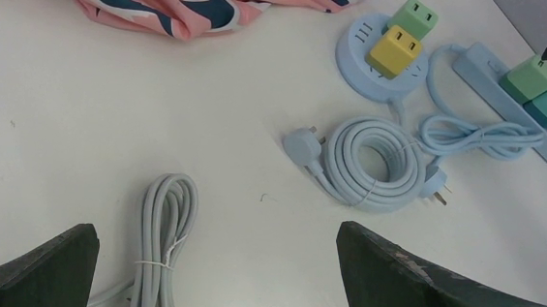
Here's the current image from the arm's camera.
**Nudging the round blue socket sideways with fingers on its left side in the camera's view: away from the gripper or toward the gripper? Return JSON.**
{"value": "away from the gripper"}

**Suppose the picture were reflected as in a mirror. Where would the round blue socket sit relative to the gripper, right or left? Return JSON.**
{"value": "left"}

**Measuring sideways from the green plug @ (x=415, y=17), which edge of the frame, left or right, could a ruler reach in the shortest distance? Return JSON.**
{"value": "right"}

